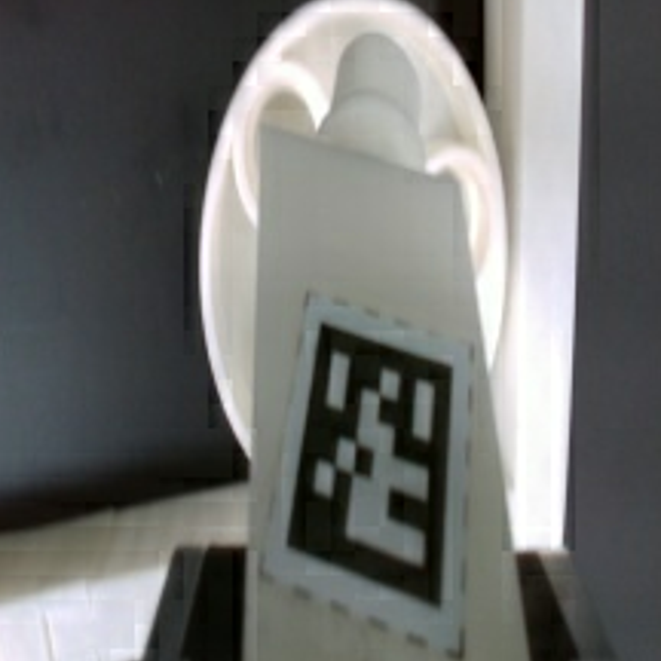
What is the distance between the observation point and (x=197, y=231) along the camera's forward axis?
18.2cm

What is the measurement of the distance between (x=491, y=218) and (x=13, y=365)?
177 millimetres

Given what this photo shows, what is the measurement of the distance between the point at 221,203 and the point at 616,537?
19.3 cm

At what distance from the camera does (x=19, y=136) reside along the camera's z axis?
0.171 meters

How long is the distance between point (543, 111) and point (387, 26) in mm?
53

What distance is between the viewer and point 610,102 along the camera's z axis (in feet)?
0.622

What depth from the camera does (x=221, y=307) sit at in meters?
0.161

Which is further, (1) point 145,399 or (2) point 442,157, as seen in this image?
(1) point 145,399

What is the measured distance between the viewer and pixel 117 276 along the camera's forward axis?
182mm

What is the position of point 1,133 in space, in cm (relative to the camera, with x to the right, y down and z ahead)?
(-11.5, -3.9, 17.0)

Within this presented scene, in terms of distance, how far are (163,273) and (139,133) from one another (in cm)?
3.0

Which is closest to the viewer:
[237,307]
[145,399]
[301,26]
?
[301,26]

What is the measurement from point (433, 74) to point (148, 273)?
0.111 metres

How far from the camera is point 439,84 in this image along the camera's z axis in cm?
15.9

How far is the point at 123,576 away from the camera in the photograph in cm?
16.9

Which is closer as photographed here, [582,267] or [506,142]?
[506,142]

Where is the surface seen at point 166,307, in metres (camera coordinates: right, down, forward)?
(-0.062, -0.005, 0.185)

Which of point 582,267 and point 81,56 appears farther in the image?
point 582,267

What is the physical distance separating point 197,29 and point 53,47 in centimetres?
4.9

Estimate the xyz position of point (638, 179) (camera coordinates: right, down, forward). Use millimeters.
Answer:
(125, -35, 195)

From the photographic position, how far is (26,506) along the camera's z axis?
0.191 meters

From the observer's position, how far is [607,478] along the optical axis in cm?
21.5

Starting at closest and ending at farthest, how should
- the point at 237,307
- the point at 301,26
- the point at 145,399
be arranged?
the point at 301,26 < the point at 237,307 < the point at 145,399
